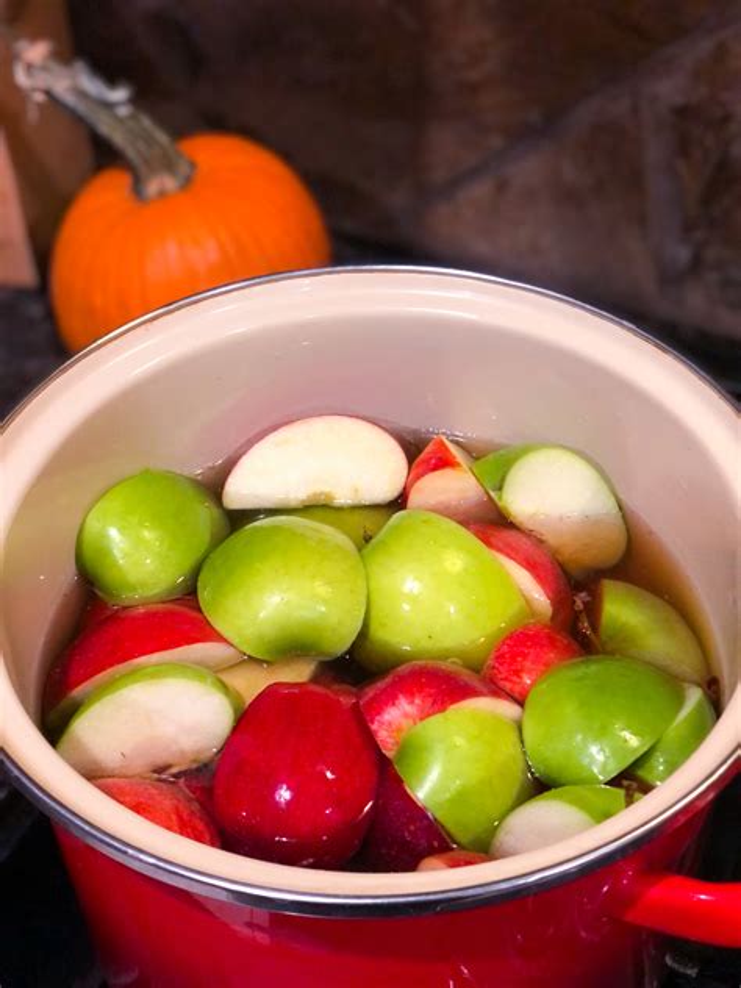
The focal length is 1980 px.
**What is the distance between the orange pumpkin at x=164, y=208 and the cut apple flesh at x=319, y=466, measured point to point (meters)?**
Approximately 0.302 meters.

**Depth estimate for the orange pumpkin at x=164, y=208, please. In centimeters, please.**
About 109.4 centimeters from the camera.

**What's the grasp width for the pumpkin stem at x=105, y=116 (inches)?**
The pumpkin stem at x=105, y=116: about 1.2 inches.

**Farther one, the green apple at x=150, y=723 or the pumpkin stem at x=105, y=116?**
That's the pumpkin stem.

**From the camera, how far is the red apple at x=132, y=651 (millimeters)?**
Somewhere near 775 millimeters.

